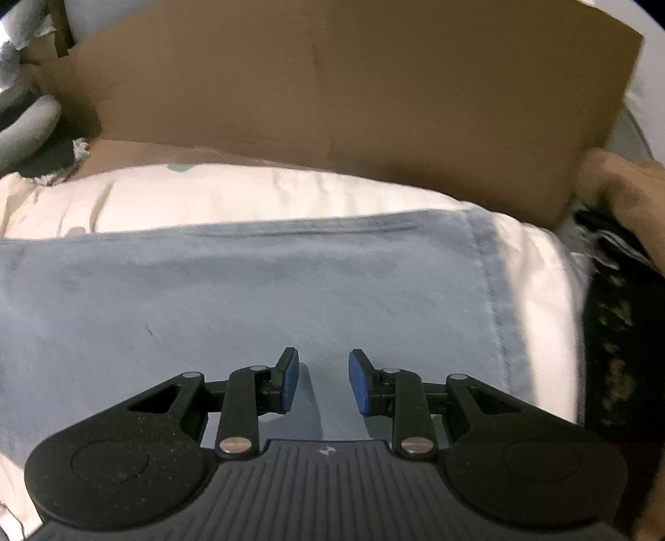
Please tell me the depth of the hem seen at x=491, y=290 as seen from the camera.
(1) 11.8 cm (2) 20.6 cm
(2) 20.6 cm
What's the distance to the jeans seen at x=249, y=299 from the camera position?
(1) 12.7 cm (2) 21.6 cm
(2) 21.6 cm
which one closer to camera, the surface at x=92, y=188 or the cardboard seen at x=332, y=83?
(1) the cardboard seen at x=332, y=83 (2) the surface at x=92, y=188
(1) the cardboard seen at x=332, y=83
